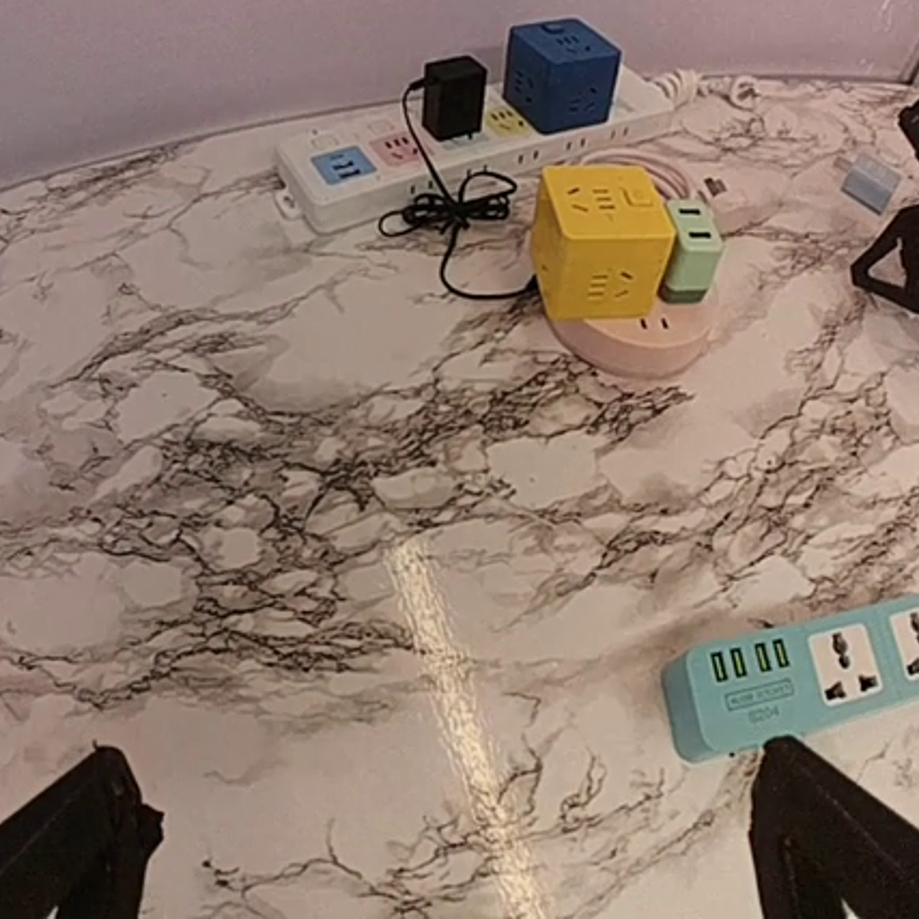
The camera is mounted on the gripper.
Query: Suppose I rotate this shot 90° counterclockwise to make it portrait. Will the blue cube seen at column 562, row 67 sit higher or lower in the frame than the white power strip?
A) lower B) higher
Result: B
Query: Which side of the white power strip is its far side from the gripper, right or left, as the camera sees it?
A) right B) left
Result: B
